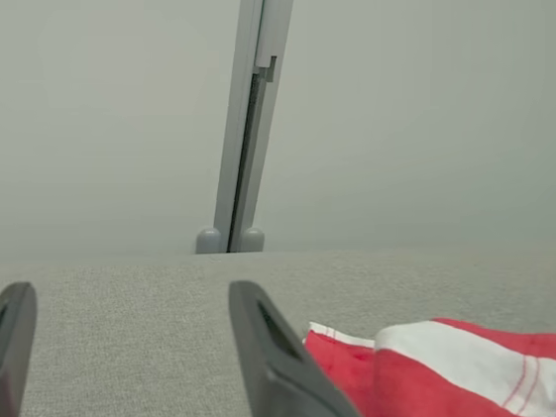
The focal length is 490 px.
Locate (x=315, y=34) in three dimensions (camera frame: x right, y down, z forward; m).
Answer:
(0.047, -0.240, 0.738)

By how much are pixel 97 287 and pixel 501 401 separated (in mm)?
275

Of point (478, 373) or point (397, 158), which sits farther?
point (397, 158)

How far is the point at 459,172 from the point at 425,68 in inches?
7.93

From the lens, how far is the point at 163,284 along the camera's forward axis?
38.7cm

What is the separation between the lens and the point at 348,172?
2.791 ft

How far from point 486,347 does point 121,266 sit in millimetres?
280

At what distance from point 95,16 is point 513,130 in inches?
27.25

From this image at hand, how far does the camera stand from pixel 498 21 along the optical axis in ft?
2.73

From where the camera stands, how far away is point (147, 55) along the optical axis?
0.66m

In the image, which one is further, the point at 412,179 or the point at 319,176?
the point at 412,179

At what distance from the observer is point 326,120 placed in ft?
2.62

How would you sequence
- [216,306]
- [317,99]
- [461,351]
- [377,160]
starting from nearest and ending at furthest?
[461,351] → [216,306] → [317,99] → [377,160]

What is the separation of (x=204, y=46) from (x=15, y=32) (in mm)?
250

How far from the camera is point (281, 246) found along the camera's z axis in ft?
2.83

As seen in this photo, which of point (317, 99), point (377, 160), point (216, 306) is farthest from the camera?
point (377, 160)

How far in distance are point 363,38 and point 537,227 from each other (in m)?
0.53

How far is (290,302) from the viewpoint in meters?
0.39

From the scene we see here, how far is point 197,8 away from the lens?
2.171 ft

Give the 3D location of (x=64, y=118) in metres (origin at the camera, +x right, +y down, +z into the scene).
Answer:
(-0.290, -0.129, 0.642)

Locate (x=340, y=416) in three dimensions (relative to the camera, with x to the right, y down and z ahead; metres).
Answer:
(0.009, 0.031, 0.074)

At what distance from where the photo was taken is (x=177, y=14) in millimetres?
654

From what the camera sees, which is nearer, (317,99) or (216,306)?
(216,306)
